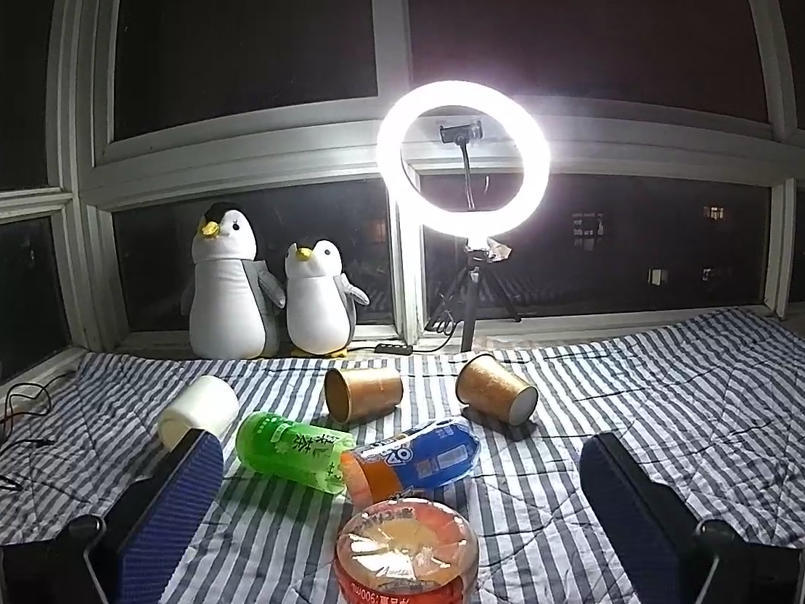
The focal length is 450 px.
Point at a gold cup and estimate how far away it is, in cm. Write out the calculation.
Pixel: (363, 393)
Endpoints: (321, 398), (403, 397)
Span in the image = sqrt((403 - 321)^2 + (398 - 397)^2) = 82 px
True span: about 10.8 cm
Distance = focal length * true span / span in the image = 450 * 10.8 / 82 = 59.3 cm
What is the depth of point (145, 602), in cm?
6.5
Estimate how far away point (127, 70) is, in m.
0.757
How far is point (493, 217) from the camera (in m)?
0.692
